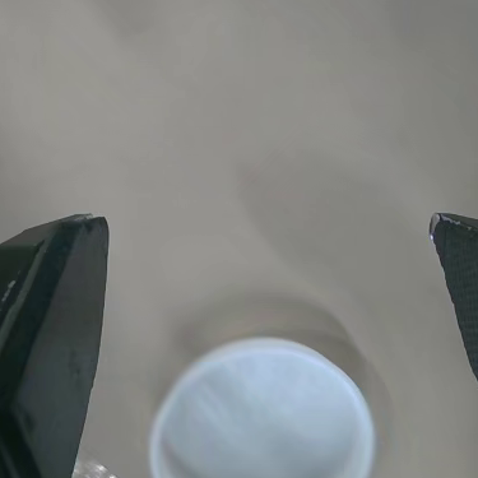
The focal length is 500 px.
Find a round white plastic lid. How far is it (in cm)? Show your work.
Pixel: (263, 414)
Endpoints: (158, 411), (370, 411)
Size in the image = 370 - 158 = 212 px
Real size ≈ 6.8 cm
Depth = focal length × real size / size in the image = 500 × 6.8 / 212 = 16.0 cm
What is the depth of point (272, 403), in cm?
16.0
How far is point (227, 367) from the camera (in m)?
0.159
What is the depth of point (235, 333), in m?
0.158
